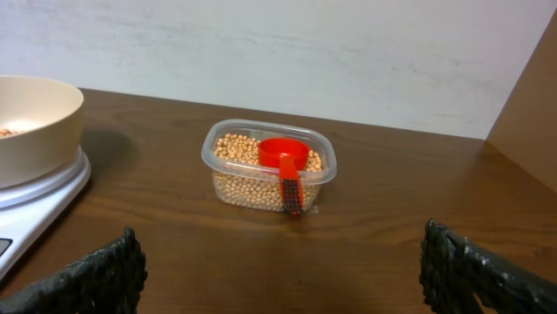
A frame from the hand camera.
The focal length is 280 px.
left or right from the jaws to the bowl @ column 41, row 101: Left.
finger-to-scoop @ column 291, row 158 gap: 0.236 metres.
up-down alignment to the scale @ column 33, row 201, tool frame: Down: 0.087 metres.
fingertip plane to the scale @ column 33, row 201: 0.162 metres.
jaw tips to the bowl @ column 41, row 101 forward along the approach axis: 0.264 metres.
